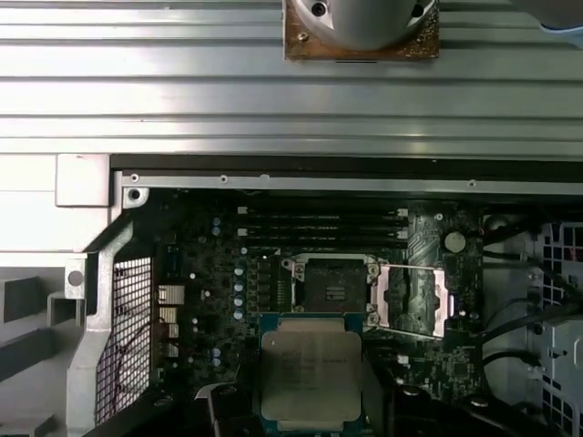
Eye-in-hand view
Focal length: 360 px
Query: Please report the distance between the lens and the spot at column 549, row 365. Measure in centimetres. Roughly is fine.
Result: In this image, the depth of the spot at column 549, row 365 is roughly 27cm.
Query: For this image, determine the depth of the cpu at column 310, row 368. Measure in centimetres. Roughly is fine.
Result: Measured from the camera, the cpu at column 310, row 368 is 15cm away.
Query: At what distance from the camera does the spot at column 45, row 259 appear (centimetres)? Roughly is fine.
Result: The spot at column 45, row 259 has a depth from the camera of 37cm.
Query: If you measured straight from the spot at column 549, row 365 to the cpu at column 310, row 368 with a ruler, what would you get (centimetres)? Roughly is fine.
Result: Measured point to point, the spot at column 549, row 365 and the cpu at column 310, row 368 are 23cm apart.
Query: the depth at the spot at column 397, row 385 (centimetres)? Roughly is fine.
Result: Seen from the camera, the spot at column 397, row 385 lies at a depth of 11cm.
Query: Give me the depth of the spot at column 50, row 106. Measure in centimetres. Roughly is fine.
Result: The distance between the lens and the spot at column 50, row 106 is 37cm.
